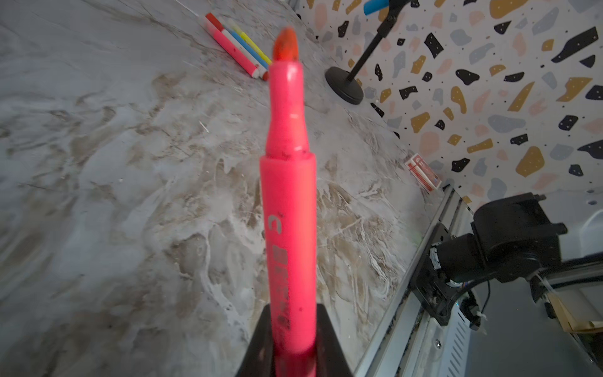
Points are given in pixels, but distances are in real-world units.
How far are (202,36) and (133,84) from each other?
6.81 inches

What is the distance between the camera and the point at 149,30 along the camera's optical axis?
0.986 ft

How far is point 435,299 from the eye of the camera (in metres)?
0.306

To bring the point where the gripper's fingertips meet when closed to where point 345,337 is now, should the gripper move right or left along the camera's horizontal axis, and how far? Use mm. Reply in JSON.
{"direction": "right", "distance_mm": 50}

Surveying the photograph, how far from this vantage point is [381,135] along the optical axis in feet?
1.734

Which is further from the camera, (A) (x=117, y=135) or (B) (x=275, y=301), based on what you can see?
(A) (x=117, y=135)

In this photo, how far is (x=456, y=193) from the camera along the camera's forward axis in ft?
1.927

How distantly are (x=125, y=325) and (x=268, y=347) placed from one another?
14.6 cm

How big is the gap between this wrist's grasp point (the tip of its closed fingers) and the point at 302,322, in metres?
0.036

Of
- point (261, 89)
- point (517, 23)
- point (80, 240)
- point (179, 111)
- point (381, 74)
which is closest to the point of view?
point (80, 240)

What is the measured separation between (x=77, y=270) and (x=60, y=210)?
0.153 ft

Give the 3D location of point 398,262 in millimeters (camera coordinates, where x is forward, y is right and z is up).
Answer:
(326, 153, -97)

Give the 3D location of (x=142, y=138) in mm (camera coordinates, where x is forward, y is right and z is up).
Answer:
(219, -161, 56)

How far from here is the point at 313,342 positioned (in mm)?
68

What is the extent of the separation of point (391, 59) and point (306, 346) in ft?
2.321

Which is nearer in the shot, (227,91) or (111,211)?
(111,211)

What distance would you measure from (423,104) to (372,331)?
567 mm

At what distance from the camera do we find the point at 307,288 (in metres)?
0.060

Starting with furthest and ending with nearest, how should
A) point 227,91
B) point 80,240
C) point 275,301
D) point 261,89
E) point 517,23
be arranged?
point 517,23, point 261,89, point 227,91, point 80,240, point 275,301

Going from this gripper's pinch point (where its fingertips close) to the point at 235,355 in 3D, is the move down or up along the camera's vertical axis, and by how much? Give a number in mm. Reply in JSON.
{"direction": "down", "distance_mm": 70}

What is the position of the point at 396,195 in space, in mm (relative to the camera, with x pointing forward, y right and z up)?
(420, 194, -1)

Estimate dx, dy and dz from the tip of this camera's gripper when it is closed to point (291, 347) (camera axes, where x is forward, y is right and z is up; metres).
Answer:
(-0.031, -0.002, 0.008)

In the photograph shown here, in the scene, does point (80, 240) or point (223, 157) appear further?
point (223, 157)

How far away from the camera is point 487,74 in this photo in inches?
19.06

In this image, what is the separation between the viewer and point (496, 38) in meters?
0.458

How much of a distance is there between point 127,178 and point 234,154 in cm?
11.2

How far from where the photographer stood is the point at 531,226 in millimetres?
258
